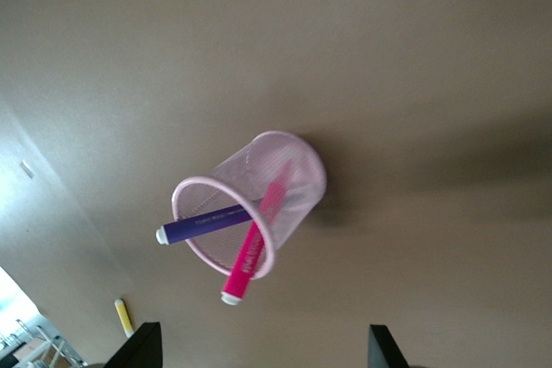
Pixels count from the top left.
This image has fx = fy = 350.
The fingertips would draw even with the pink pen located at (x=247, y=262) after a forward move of 3.3 inches.
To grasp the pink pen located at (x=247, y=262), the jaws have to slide left.
